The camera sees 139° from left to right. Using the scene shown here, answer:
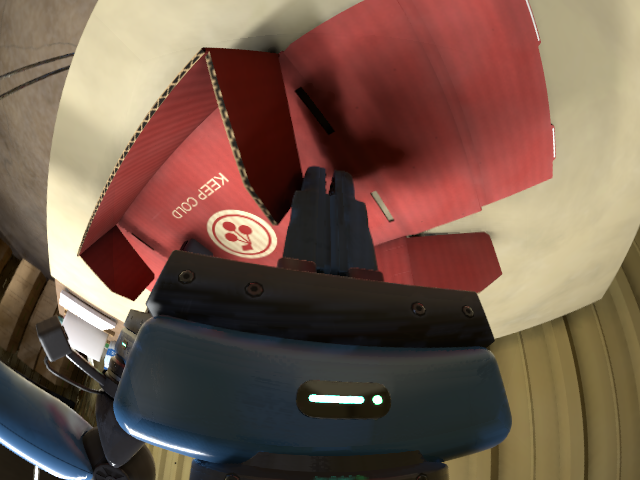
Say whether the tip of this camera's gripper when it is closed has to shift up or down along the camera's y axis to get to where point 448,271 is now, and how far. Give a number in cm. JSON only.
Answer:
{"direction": "down", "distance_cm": 5.4}

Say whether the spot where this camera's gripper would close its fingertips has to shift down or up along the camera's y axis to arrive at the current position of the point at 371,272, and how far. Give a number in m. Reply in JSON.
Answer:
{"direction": "down", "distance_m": 0.040}

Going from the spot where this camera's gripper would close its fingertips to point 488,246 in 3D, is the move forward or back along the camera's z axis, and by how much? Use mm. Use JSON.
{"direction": "forward", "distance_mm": 40}

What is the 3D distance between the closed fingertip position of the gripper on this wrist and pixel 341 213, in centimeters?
4.4

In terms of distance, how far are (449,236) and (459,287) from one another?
1.81 inches

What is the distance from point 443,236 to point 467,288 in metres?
0.049

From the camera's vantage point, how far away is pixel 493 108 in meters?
0.117

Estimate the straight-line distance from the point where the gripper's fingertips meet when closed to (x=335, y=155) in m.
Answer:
0.026

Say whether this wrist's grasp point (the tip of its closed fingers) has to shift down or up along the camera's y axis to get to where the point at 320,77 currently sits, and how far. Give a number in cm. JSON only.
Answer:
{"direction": "up", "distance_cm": 5.6}

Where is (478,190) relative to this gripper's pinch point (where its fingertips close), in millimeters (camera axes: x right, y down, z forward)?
(112, -7, 14)

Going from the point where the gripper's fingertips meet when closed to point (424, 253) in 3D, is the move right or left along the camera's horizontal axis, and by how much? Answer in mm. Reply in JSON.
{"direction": "right", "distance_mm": 80}

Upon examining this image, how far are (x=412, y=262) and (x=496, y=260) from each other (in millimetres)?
74

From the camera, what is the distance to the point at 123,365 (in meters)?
0.150

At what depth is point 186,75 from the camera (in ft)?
0.231

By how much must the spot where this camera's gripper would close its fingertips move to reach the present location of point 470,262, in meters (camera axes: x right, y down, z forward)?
(0.117, 0.047, 0.036)

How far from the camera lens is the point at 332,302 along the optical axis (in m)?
0.063

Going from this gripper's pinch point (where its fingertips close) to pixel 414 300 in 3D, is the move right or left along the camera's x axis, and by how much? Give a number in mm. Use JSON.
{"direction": "right", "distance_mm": 23}

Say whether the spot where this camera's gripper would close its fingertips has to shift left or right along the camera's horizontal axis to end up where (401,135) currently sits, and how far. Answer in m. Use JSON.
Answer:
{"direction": "right", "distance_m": 0.045}

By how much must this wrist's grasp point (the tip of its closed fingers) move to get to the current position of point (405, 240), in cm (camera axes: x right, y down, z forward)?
(6.7, 3.0, 5.7)

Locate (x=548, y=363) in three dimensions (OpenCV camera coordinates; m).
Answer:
(0.447, 0.242, 0.337)
